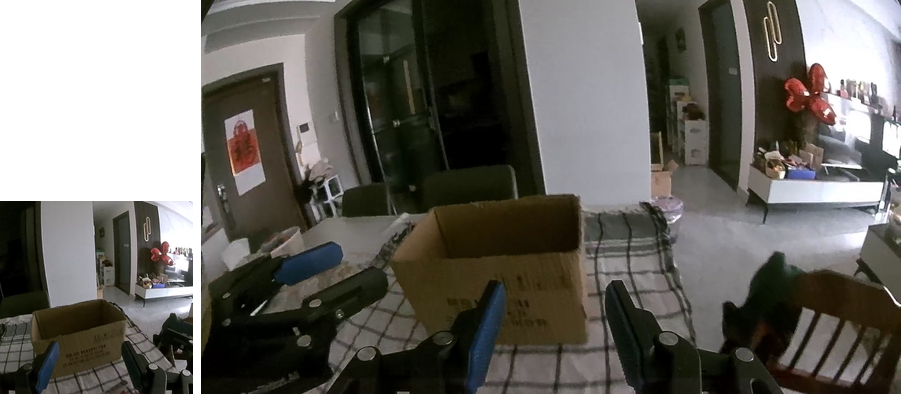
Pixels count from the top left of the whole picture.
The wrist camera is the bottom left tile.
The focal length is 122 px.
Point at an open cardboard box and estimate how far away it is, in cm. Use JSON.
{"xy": [78, 333], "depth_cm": 25.3}
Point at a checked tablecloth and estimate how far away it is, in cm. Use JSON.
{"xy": [12, 351], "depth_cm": 39.1}
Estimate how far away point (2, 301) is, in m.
0.672
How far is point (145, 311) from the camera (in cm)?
211.9
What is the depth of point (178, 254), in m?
2.208
